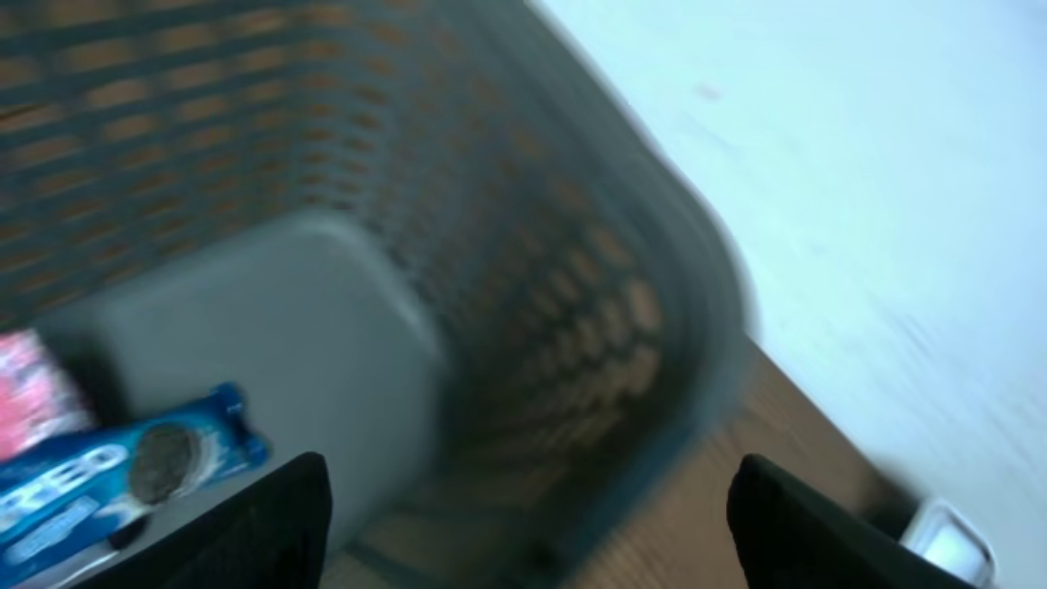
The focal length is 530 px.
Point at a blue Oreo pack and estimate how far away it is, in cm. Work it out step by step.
Location: (92, 476)
Edge pixels: (91, 432), (134, 519)
Apparent size = √((134 − 91)² + (519 − 432)²) = 97 px
Real size ≈ 5.1 cm
Distance from the camera = focal length × real size / apparent size = 530 × 5.1 / 97 = 27.9 cm
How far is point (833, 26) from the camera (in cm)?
39.2
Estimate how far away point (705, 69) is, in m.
0.468
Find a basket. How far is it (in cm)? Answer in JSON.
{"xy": [347, 213], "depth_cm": 43.4}
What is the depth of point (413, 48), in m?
0.299
